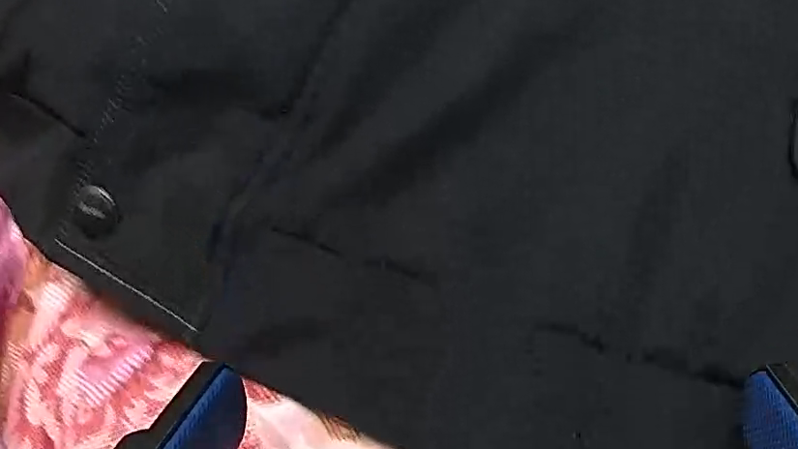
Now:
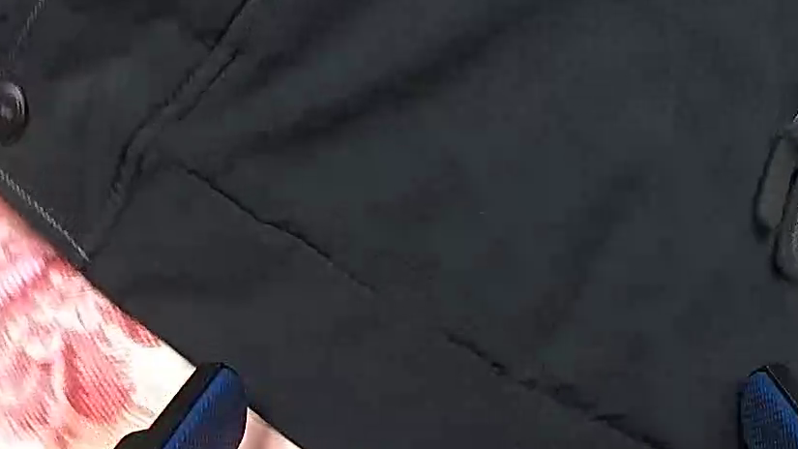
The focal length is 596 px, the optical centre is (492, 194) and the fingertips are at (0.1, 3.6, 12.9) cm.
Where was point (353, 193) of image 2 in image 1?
[433, 226]
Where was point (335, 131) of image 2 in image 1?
[407, 171]
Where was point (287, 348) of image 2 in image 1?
[401, 372]
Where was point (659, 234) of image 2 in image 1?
[710, 200]
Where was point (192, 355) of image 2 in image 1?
[311, 399]
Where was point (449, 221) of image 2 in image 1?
[524, 228]
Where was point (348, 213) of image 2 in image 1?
[433, 239]
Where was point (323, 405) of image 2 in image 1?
[442, 418]
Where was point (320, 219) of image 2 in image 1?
[410, 250]
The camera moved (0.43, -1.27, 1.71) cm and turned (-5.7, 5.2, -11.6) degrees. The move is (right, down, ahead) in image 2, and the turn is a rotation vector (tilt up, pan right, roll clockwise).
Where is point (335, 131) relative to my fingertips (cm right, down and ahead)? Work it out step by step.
Same point in image 1: (407, 171)
Lens distortion: small
With the camera's turn undone = (407, 171) rotated by (5.7, -5.2, 11.6) degrees = (363, 88)
Shift in y = 88 - 131 = -43 px
Pixels from centre = 88 - 194 = -106 px
Depth = (focal length * move down - pixels from centre * move ahead) / shift = (596 * (-1.27) - (-106) * 1.71) / (-43) = (-756.92 - (-181.26)) / (-43) = -575.66 / (-43) = 13.4 cm
Right of the camera = (x - centre x) * depth / focal length = (335 - 492) * 13.4 / 596 = -3.5 cm
Down from the camera = (y - centre y) * depth / focal length = (131 - 194) * 13.4 / 596 = -1.4 cm
From the fingertips = (right, down, depth) - fingertips = (-3.5, -1.4, 13.4) - (0.1, 3.6, 12.9) = (-3.6, -5.0, 0.5) cm
Between the fingers? no
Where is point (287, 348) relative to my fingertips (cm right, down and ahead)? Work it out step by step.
Same point in image 1: (401, 372)
Lens distortion: too large to triangulate
Estimated depth ~ 12.2 cm
Right of the camera ~ -4.5 cm
Down from the camera ~ 3.4 cm
From the fingertips = (right, down, depth) - fingertips = (-4.5, 3.4, 12.2) - (0.1, 3.6, 12.9) = (-4.6, -0.2, -0.7) cm
Between the fingers? maybe
